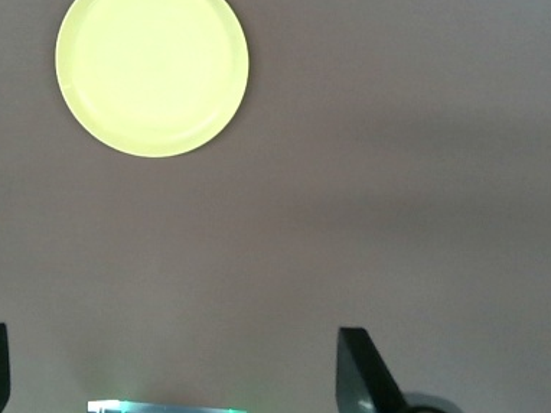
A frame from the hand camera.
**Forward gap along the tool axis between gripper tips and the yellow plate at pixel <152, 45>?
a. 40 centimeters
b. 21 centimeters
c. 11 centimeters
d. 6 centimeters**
a.

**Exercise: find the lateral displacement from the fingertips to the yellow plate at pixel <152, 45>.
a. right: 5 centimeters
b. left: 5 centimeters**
b.

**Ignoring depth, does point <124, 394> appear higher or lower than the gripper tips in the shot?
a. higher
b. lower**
b.

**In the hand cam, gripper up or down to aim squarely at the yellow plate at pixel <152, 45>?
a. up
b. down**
a.

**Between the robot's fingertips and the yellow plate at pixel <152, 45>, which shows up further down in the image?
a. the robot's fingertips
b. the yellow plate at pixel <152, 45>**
a.

